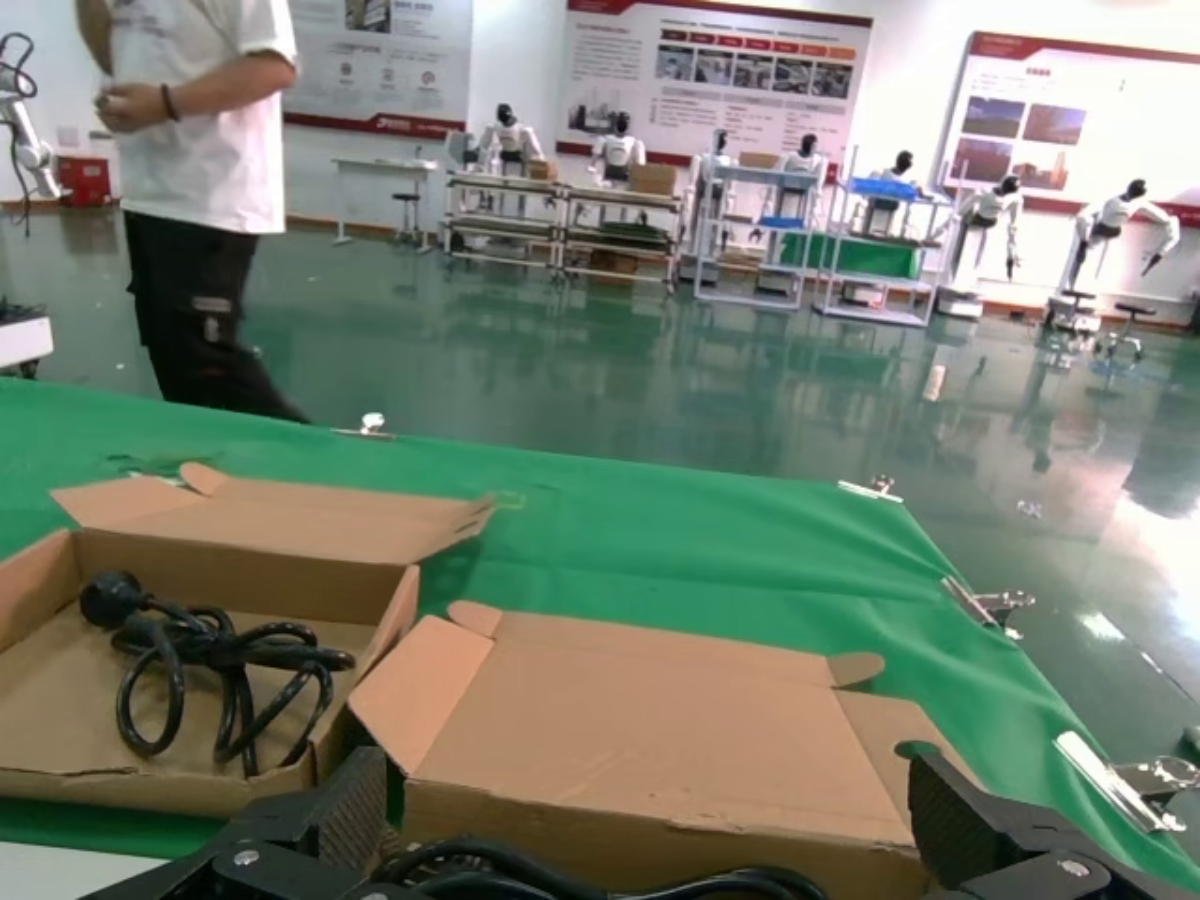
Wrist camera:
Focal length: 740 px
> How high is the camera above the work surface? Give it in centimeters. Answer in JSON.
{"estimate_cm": 30.5}
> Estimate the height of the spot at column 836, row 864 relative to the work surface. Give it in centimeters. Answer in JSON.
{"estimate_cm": 3.5}
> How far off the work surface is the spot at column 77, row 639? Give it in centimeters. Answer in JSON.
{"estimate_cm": 0.0}
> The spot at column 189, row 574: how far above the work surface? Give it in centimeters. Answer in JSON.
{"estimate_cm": 2.5}
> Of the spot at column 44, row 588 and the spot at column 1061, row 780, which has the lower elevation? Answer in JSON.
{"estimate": "spot at column 1061, row 780"}
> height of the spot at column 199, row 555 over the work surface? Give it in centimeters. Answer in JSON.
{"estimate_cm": 4.0}
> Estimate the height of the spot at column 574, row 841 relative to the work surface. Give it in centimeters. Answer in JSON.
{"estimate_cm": 3.2}
